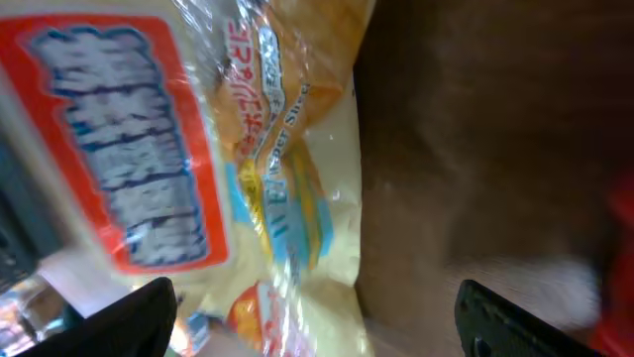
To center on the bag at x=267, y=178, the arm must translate left.
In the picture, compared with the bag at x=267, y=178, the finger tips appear lower.
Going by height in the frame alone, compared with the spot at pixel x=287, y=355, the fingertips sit higher.
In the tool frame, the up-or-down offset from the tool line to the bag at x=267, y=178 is 1 inch up.
